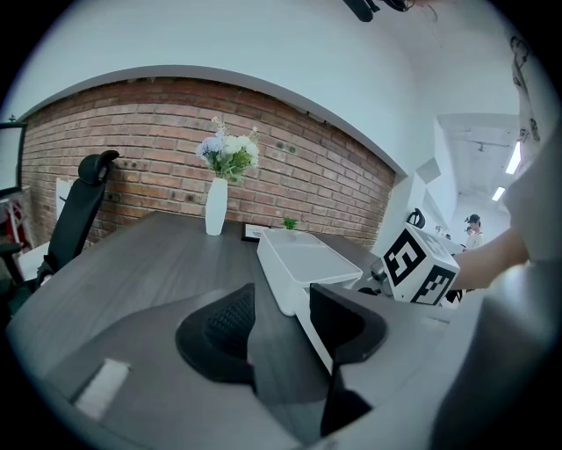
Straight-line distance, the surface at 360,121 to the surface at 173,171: 1.012 m.
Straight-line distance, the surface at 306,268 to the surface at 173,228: 0.493 m.
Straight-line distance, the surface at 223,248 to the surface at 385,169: 1.326 m.
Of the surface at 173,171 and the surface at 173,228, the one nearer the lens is the surface at 173,228.
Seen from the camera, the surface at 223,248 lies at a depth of 0.401 m.
